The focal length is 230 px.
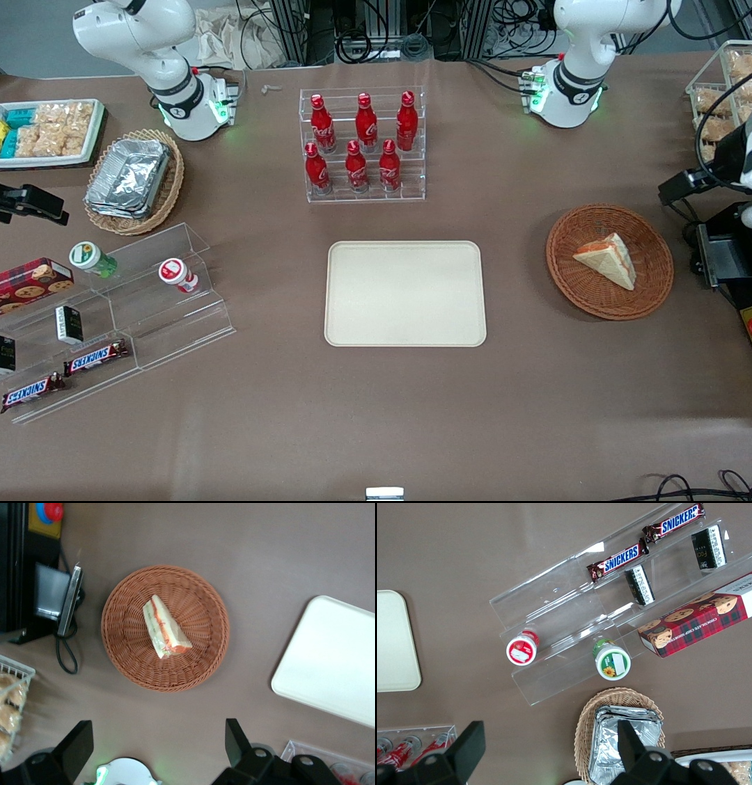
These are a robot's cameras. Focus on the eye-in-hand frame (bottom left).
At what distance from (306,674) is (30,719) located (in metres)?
0.79

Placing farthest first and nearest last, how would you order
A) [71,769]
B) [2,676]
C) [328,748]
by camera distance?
[328,748] > [2,676] > [71,769]

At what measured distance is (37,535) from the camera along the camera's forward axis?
45.3 cm

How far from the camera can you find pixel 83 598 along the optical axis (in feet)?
1.81

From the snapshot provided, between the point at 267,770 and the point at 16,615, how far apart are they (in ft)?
1.74

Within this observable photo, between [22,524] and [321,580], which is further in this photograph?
[321,580]

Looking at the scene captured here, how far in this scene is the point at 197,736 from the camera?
0.65 metres

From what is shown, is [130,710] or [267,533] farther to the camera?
[130,710]

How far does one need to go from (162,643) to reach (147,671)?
150 millimetres

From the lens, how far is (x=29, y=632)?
1.629 ft

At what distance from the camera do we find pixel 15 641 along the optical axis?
471mm

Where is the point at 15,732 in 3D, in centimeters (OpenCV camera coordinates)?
(-48.4, 23.7, 63.0)

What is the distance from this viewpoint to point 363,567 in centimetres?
50.8

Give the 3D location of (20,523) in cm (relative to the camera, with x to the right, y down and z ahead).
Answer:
(-29.6, -21.7, 39.8)

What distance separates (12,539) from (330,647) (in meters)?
0.70

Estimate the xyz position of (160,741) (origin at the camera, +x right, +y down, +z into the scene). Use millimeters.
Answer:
(-85, 275, 664)

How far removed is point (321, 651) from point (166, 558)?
440mm

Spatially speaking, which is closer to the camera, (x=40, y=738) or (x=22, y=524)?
(x=22, y=524)

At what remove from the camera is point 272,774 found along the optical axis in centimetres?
9.7

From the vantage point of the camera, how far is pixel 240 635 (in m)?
0.56

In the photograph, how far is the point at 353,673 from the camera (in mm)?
574

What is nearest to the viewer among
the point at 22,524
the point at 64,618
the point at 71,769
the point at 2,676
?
the point at 71,769

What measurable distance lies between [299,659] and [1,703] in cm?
76.3
